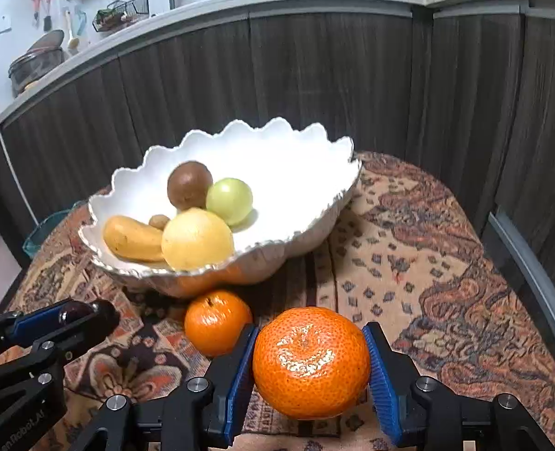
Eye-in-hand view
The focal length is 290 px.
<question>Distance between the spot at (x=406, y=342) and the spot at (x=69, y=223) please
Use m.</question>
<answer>Approx. 0.479 m</answer>
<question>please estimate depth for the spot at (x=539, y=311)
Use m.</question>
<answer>Approx. 0.231 m</answer>
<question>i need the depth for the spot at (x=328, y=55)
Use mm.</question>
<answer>Approx. 606 mm</answer>
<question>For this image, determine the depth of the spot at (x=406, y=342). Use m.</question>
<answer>Approx. 0.163 m</answer>
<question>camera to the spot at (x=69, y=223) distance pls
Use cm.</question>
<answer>Approx. 37.2 cm</answer>
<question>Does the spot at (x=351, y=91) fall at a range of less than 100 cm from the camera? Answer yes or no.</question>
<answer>Yes</answer>
